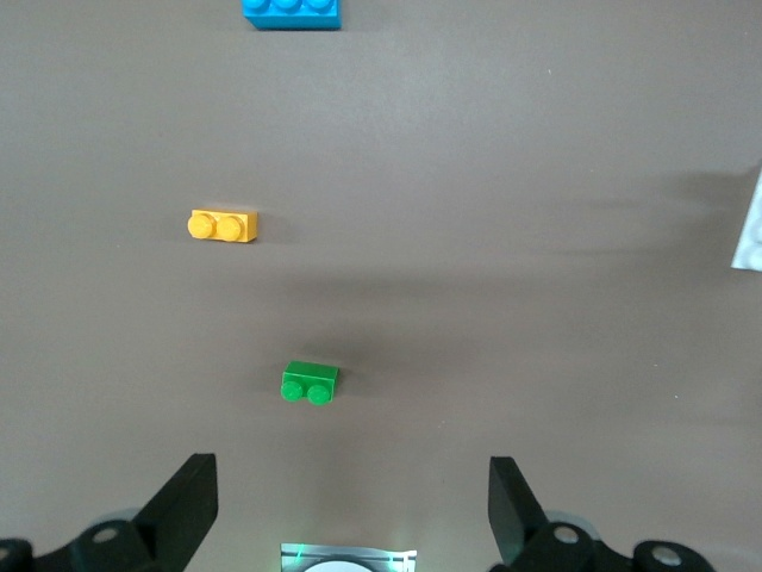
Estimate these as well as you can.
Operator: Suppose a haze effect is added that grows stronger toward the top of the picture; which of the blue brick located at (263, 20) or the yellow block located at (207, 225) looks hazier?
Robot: the blue brick
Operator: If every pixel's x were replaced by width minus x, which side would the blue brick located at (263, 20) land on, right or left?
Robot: right
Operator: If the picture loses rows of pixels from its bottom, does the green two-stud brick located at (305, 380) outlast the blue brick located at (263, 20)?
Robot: no
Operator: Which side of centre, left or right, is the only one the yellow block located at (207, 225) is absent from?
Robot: right
